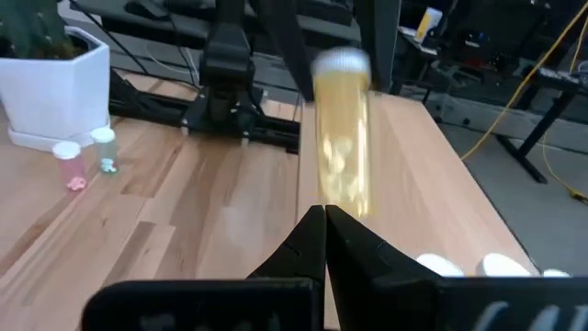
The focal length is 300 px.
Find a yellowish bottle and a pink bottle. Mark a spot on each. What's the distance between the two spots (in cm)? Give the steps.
Yellowish bottle: at (342, 74), depth: about 13.4 cm
Pink bottle: at (66, 150), depth: about 34.5 cm
Offset in the image plane: about 29.4 cm
Depth offset = 34.5 - 13.4 = 21.1 cm
Total distance = sqrt(offset in the image plane^2 + depth offset^2) = sqrt(29.4^2 + 21.1^2) = 36.2 cm
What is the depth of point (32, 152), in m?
0.409
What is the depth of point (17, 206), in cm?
33.9
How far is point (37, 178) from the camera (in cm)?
37.5
